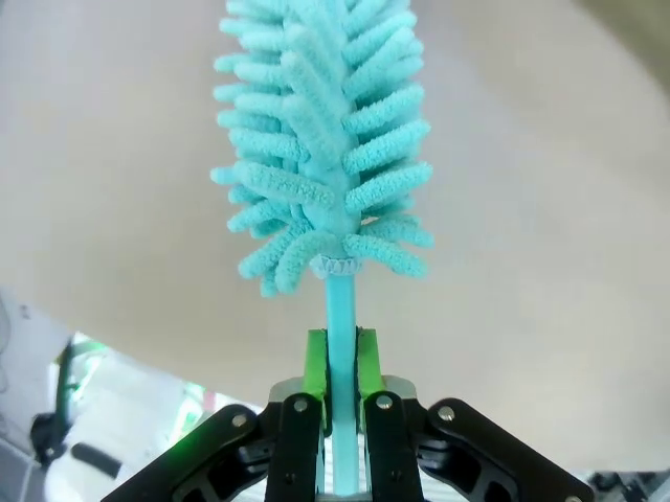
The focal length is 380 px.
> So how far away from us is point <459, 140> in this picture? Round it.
Close to 24 centimetres.
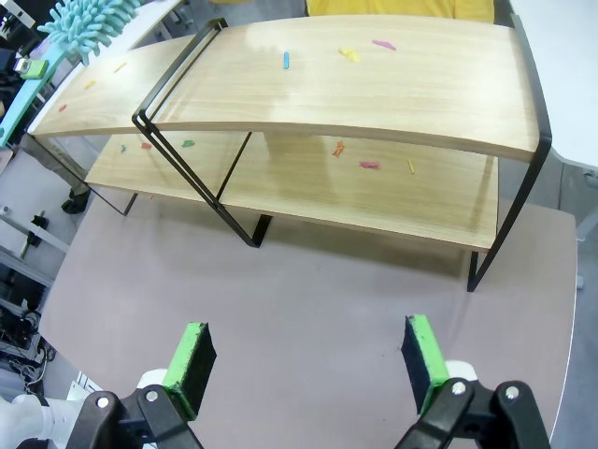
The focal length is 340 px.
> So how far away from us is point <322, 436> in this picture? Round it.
Close to 46 centimetres.
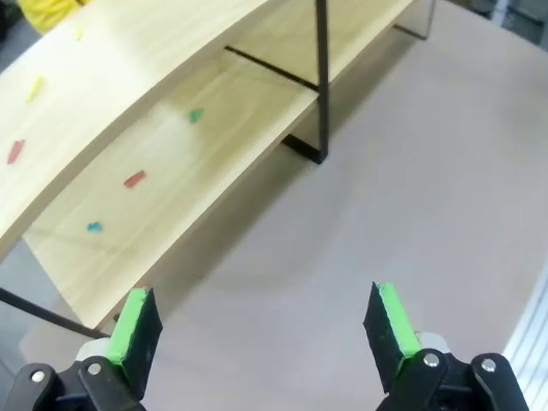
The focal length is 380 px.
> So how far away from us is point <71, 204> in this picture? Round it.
Close to 43 centimetres.
